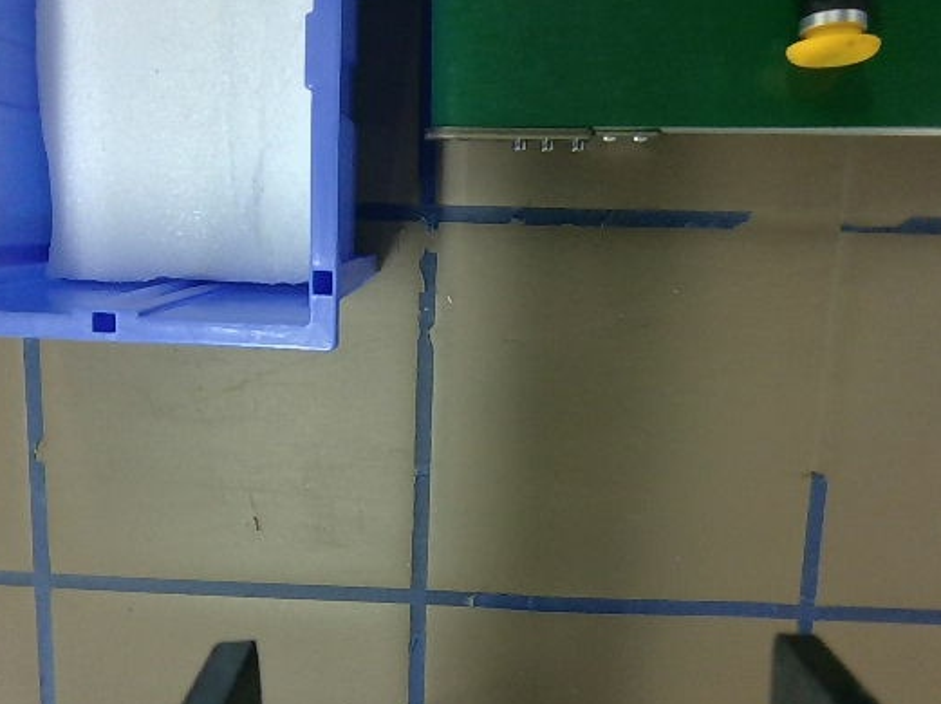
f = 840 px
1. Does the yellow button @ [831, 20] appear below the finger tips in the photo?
no
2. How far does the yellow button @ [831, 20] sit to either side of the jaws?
right by 15.6 cm
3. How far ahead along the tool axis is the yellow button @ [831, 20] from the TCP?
23.1 cm
